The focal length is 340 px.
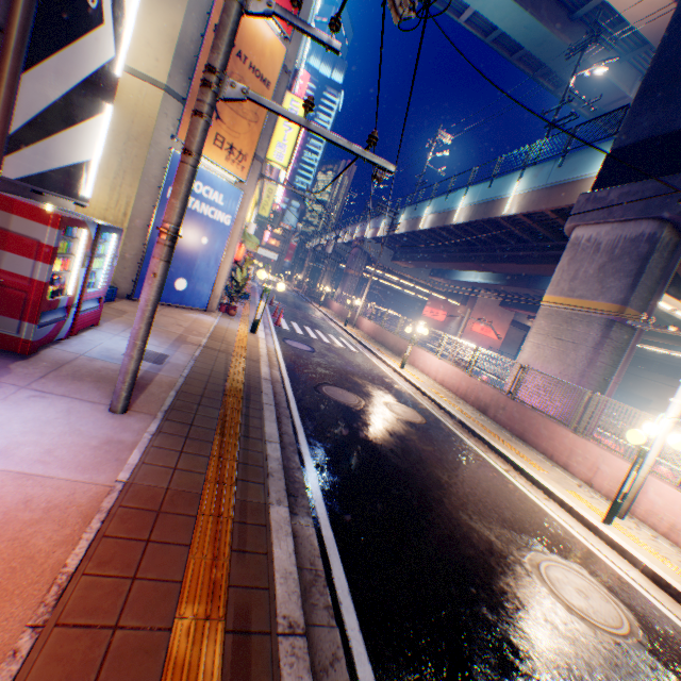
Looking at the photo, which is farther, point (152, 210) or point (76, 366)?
point (152, 210)

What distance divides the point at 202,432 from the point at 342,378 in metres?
6.81

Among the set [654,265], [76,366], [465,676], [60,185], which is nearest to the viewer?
[465,676]

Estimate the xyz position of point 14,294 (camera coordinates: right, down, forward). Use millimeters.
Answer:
(-4464, -633, 4660)

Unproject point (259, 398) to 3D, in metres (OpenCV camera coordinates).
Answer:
(-1.55, 1.10, 6.48)

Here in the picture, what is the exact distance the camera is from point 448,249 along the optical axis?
95.2 ft

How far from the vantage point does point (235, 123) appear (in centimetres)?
1056

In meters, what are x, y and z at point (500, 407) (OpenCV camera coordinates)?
(5.60, 2.32, 11.90)

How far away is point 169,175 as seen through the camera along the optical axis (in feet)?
31.3

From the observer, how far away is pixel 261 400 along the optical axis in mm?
6414

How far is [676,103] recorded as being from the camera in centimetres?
1112

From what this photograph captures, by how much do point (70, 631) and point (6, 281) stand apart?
4.63 metres

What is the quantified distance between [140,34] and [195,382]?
903 centimetres

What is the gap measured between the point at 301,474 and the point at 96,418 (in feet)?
8.84

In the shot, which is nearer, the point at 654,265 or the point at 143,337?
the point at 143,337

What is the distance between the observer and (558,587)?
178 inches

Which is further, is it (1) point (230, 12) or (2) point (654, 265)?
(2) point (654, 265)

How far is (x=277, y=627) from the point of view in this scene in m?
2.49

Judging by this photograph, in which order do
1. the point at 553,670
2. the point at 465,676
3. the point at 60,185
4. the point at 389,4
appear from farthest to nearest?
the point at 60,185 → the point at 389,4 → the point at 553,670 → the point at 465,676

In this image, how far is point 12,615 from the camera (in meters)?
2.01

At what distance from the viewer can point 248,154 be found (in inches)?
446

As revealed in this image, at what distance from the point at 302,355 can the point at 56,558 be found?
32.5 feet

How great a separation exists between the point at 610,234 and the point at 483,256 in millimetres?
13299
